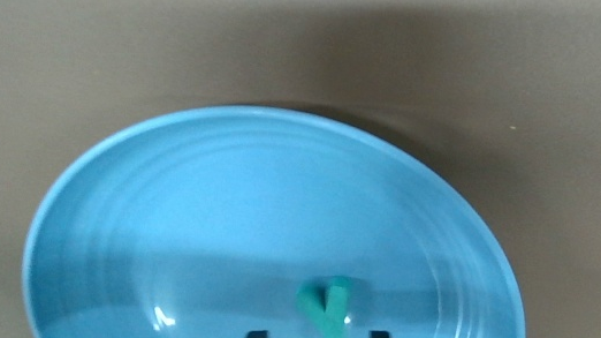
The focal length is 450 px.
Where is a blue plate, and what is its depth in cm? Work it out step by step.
Pixel: (123, 240)
Opposite edges: (22, 282), (516, 282)
Size in pixels = 516 - 22 = 494 px
Physical size ≈ 18.6 cm
Distance from the camera = focal length × physical size / size in pixels = 450 × 18.6 / 494 = 16.9 cm
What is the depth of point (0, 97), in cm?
17.0
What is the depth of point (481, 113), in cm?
15.9
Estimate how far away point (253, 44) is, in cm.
15.5
